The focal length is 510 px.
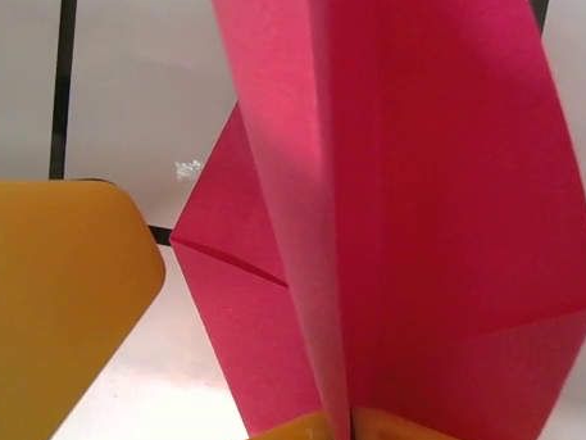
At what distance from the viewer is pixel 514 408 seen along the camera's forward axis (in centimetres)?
9.5

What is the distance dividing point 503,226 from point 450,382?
0.105 feet

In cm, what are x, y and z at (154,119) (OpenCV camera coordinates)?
(-3.1, -2.2, 11.7)

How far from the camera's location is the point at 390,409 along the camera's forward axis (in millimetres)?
97

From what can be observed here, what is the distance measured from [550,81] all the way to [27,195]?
0.09 m

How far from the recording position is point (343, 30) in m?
0.09

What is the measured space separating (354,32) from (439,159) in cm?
2.8

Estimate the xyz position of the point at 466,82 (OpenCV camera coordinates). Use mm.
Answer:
(32, -25, 93)

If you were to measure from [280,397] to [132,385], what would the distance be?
41 millimetres

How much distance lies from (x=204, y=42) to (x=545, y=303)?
8.9cm

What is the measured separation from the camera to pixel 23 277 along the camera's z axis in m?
0.05

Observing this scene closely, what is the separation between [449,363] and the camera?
0.10m

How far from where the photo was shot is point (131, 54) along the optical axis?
11.7 cm

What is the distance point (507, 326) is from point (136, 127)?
9.0 cm

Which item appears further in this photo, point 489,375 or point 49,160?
point 49,160

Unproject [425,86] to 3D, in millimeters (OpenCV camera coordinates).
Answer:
(25, -25, 94)

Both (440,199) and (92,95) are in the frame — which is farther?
(92,95)

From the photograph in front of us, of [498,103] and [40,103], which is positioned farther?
[40,103]

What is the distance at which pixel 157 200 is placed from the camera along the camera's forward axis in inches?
4.66

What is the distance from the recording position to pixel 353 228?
98mm

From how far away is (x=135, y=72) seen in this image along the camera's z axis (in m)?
0.12
